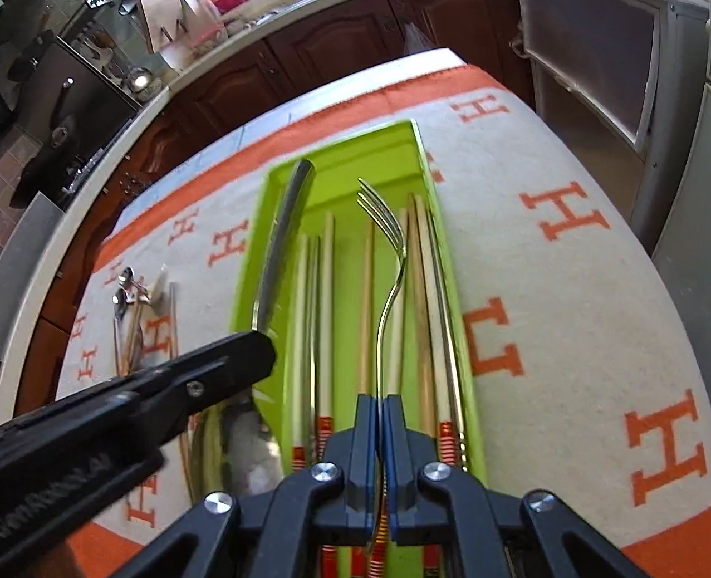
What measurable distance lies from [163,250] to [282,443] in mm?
302

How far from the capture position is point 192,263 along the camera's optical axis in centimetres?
31.5

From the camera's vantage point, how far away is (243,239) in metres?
0.295

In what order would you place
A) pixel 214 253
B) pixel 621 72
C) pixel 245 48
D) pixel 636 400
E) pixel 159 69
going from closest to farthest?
pixel 636 400
pixel 214 253
pixel 621 72
pixel 245 48
pixel 159 69

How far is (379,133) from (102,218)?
2.263 ft

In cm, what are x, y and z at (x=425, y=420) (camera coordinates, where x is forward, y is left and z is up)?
(14.7, -3.2, -6.1)

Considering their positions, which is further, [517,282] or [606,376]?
[517,282]

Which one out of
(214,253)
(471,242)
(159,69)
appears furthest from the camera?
(159,69)

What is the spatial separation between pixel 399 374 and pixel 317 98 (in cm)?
41.5

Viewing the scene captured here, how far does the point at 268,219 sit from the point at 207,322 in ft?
0.324

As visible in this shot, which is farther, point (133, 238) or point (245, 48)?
point (245, 48)

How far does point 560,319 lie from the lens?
15.0 cm

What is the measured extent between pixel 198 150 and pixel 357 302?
1.041 m

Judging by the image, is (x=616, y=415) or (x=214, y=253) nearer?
(x=616, y=415)

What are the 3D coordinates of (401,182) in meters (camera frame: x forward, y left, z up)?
(0.246, -0.034, 0.080)

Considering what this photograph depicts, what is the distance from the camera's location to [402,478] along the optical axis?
0.239 feet

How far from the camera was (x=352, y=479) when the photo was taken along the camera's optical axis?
2.92 inches

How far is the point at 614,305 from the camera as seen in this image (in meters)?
0.140

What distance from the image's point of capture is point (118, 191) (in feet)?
2.127

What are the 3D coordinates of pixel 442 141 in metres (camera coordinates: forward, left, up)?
(0.261, -0.071, 0.125)

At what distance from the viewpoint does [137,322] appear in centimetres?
29.8

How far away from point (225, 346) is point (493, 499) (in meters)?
0.094

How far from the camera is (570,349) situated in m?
0.140
